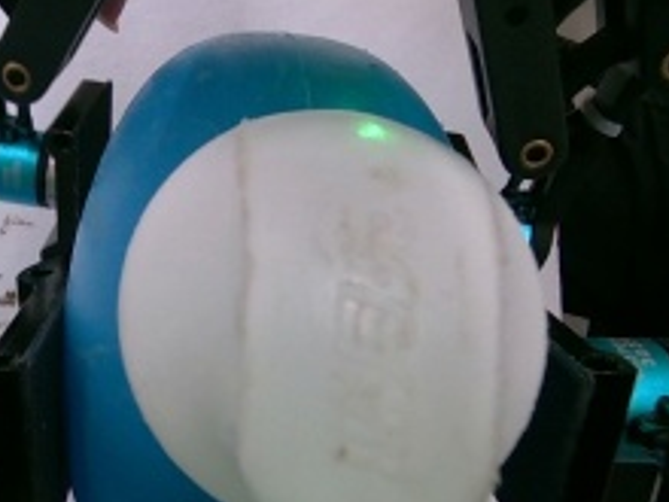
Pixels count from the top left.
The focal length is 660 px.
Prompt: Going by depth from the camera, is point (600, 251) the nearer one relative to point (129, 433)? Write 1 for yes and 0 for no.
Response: 0

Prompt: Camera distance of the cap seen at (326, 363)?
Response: 0.059 meters.

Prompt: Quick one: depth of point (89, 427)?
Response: 0.079 meters.

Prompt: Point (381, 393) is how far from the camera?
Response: I'd estimate 0.060 meters.

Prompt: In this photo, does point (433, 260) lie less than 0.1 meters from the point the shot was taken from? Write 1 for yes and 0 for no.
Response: 1

